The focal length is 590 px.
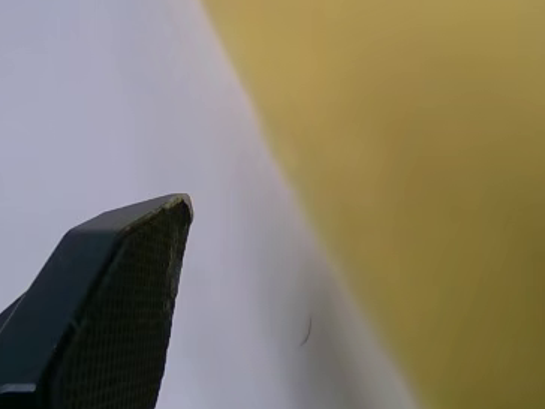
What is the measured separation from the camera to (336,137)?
160 millimetres

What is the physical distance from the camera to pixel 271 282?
147mm

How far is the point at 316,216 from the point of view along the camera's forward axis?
15.0cm

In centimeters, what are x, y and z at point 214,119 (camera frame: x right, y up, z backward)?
(-1.7, 2.6, -17.6)

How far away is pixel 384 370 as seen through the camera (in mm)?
129

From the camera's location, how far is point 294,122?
0.544 ft

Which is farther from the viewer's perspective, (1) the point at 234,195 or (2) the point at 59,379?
(1) the point at 234,195

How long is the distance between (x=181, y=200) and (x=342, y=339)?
0.185ft

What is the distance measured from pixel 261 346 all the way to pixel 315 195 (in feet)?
0.132

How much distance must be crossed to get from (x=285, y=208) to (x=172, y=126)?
0.048 meters

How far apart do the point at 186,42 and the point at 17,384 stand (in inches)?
5.97

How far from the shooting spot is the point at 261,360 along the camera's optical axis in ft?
0.454

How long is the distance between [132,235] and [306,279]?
73 millimetres

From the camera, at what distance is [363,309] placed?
0.448ft

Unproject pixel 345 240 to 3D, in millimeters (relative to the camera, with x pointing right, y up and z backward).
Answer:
(18, -8, -145)

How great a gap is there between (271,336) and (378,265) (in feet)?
0.098

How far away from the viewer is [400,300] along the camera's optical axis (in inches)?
5.31

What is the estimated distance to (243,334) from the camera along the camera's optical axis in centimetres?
14.2

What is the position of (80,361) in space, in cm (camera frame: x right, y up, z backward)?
(-2.0, -1.6, -6.4)
